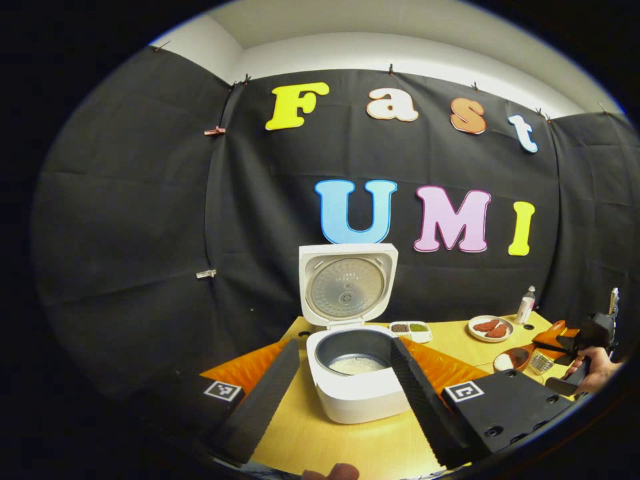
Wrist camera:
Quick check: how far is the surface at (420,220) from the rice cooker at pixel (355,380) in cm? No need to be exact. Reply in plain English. Straight line: 69 cm.
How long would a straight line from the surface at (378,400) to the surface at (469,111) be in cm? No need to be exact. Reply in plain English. Roughly 128 cm.
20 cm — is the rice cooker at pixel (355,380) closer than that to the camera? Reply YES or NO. NO.
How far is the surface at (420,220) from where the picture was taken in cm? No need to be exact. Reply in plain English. Approximately 77 cm.
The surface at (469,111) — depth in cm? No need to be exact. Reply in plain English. Estimated at 66 cm.
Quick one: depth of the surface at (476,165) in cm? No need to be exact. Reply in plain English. Close to 69 cm.
